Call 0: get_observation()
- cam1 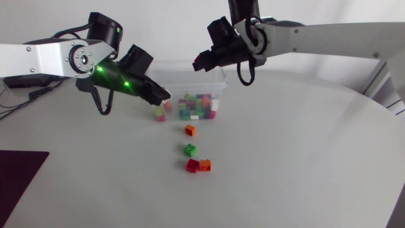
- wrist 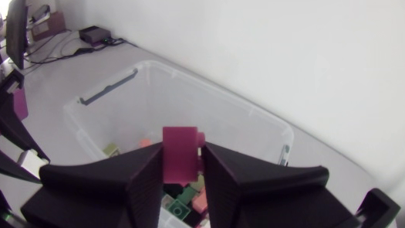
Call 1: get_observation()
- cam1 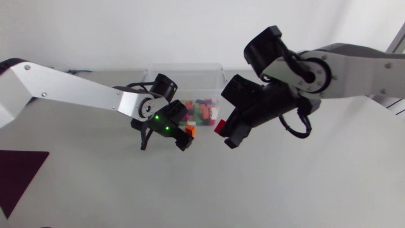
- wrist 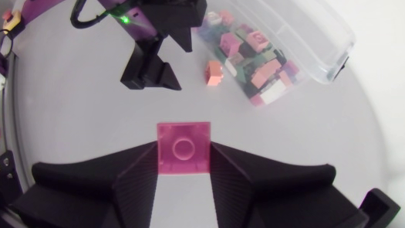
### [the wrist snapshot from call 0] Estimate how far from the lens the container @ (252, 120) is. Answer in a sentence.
The depth is 24.5 cm.

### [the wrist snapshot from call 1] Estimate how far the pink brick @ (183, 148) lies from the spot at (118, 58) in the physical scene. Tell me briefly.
Roughly 28.1 cm in a straight line.

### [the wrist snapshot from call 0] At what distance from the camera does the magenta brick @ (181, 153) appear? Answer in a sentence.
It's about 9.5 cm away.

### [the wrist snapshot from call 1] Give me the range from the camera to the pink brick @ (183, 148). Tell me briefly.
About 9.8 cm from the camera.

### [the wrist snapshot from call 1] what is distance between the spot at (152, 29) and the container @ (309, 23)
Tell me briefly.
~30.4 cm

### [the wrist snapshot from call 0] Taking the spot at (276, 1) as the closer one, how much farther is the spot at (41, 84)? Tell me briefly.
13.0 cm, approximately.

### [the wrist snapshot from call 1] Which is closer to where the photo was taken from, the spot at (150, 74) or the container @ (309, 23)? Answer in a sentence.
The spot at (150, 74) is closest.

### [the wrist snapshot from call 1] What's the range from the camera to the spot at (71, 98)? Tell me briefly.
Roughly 25.8 cm.

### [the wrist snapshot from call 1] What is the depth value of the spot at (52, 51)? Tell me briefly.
Around 27.9 cm.

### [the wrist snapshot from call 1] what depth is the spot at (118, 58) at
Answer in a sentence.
It's roughly 29.9 cm from the lens.

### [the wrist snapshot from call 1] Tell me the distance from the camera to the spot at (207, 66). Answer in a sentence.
The camera is 30.1 cm from the spot at (207, 66).

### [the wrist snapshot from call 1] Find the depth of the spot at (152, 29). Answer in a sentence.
The depth is 17.0 cm.

